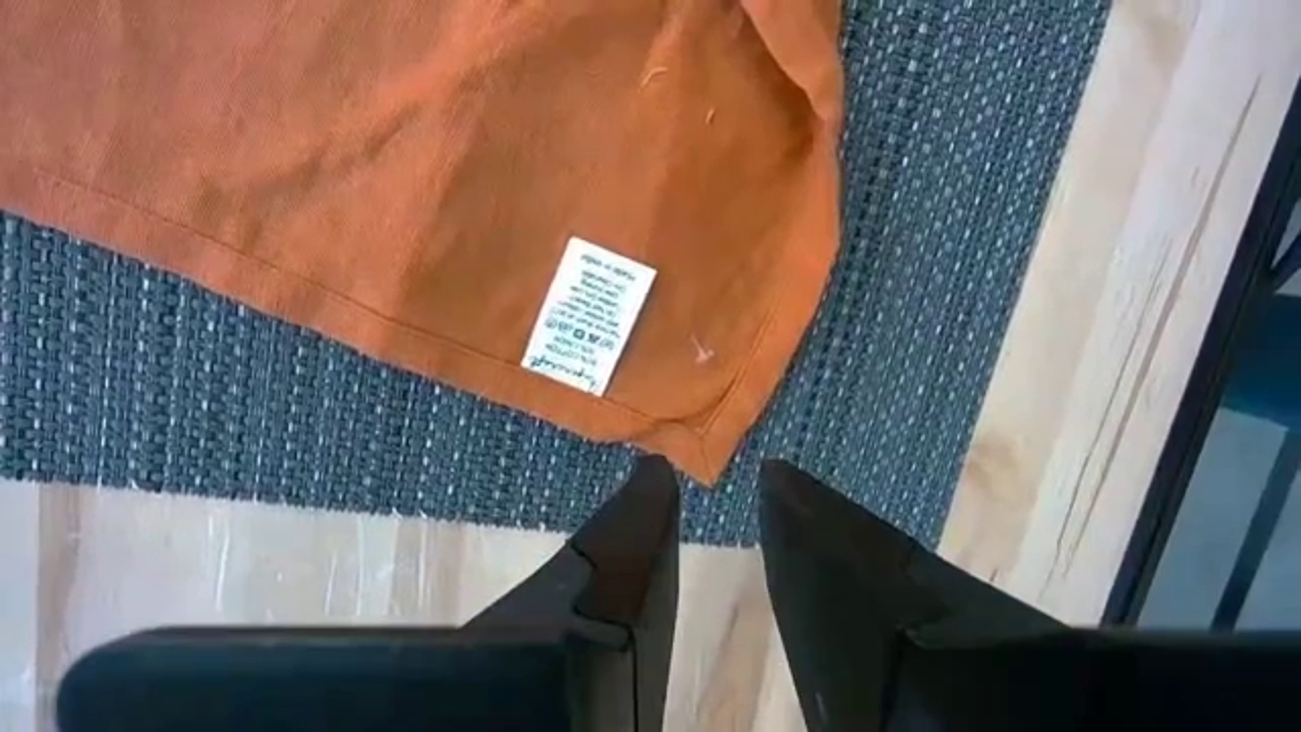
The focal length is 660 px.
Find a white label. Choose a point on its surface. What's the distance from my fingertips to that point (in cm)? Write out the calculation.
Where the fingertips would meet: pixel (716, 487), depth ≈ 11.0 cm
White label: pixel (598, 291), depth ≈ 18.8 cm
Forward = object depth - fingertip depth = 18.8 - 11.0 = 7.8 cm
Right of the fingertips ≈ -2.6 cm
Down from the fingertips ≈ -4.2 cm
Straight-line distance = sqrt(forward^2 + right^2 + down^2) = sqrt(7.8^2 + (-2.6)^2 + (-4.2)^2) = 9.2 cm
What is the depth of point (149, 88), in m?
0.15
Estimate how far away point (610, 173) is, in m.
0.18
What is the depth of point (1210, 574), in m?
0.28
